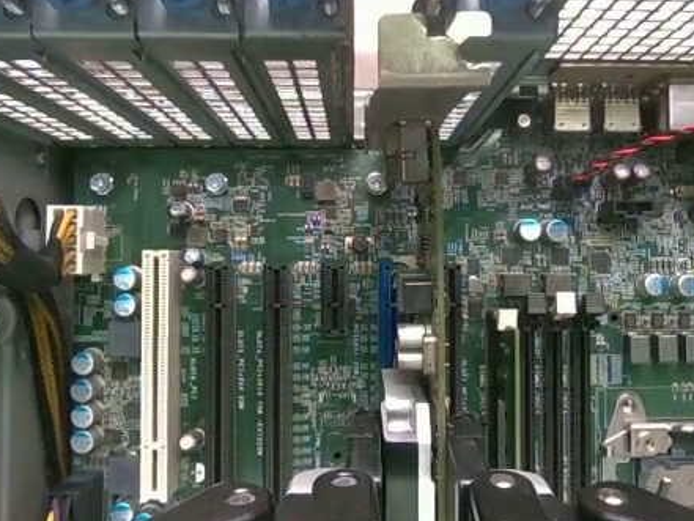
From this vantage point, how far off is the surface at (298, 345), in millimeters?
228 millimeters.

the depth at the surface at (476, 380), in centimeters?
22.7 centimeters.

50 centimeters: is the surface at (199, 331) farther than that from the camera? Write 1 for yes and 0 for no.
0

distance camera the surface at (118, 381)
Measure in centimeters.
22.8 centimeters.

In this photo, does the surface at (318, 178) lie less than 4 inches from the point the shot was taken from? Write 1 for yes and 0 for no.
0

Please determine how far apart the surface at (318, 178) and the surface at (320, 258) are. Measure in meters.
0.030 meters.

